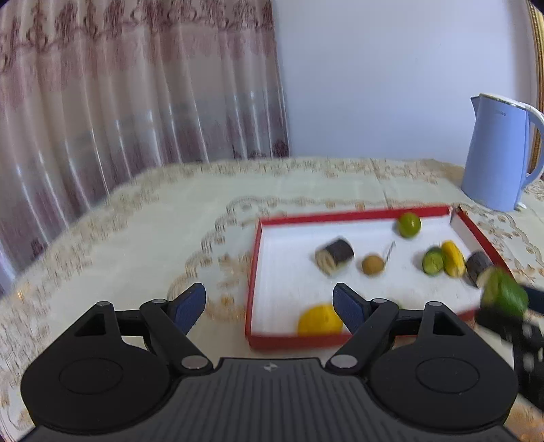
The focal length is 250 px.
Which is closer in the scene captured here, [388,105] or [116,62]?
[116,62]

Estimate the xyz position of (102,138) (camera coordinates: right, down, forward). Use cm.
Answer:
(-57.5, -30.2, 70.1)

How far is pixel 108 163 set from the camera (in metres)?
0.736

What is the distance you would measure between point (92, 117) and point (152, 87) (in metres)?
0.257

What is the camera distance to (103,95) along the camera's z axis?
0.664m

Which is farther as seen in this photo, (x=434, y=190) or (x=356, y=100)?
(x=356, y=100)

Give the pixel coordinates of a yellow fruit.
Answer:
[317,320]

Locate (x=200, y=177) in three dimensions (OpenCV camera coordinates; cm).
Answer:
(-17.8, -12.2, 62.2)

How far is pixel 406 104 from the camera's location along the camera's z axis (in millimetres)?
977

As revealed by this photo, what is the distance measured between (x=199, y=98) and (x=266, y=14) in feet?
2.171

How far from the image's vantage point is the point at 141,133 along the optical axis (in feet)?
2.659

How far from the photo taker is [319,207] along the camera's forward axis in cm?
44.1

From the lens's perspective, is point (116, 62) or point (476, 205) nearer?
point (476, 205)

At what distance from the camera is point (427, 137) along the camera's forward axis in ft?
3.320

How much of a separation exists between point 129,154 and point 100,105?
0.225 metres

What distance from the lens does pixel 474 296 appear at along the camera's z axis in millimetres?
227

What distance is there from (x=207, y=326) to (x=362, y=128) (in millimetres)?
1196

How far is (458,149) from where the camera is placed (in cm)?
96.1
